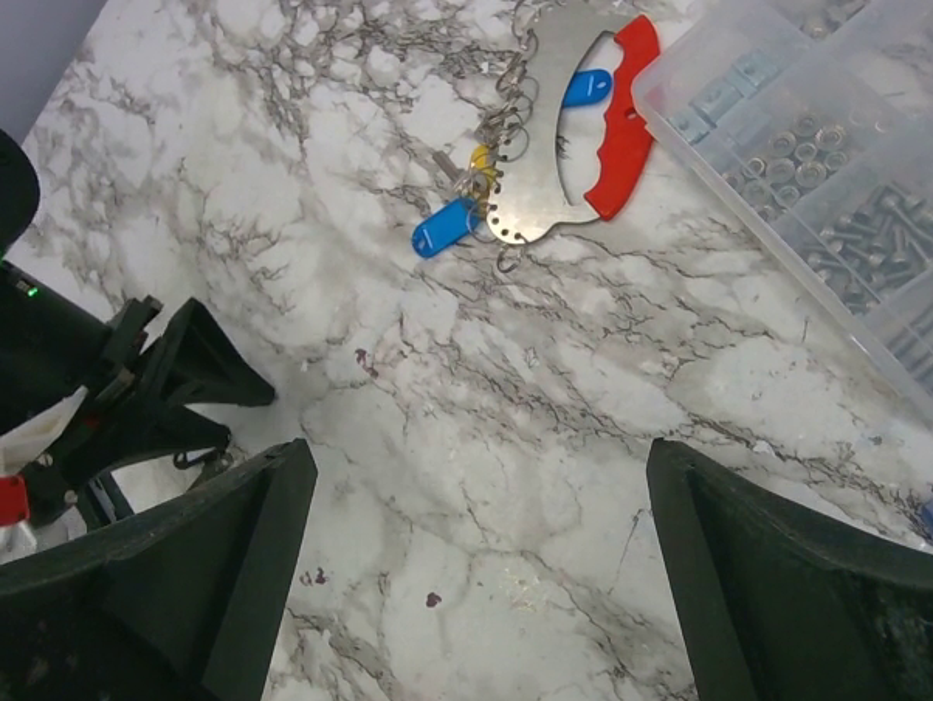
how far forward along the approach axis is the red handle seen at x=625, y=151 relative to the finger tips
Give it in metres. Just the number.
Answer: 0.221
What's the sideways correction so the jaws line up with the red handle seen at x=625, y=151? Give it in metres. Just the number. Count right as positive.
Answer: 0.074
